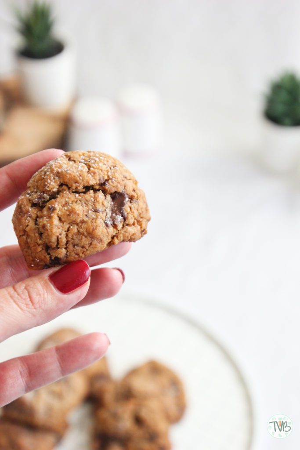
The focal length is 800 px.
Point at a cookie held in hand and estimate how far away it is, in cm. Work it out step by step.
Pixel: (78, 209)
Edge pixels: (16, 235), (136, 184)
Size in pixels = √((136 − 16)² + (235 − 184)²) = 130 px
Real size ≈ 5.2 cm
Depth = focal length × real size / size in pixels = 800 × 5.2 / 130 = 32.0 cm
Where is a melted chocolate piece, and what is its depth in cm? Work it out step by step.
Pixel: (118, 207)
Edge pixels: (116, 223), (120, 192)
Size in pixels = √((120 − 116)² + (223 − 192)²) = 31 px
Real size ≈ 1.3 cm
Depth = focal length × real size / size in pixels = 800 × 1.3 / 31 = 33.5 cm
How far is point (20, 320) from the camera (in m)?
0.302
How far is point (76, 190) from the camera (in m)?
0.321
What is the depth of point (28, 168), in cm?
35.8
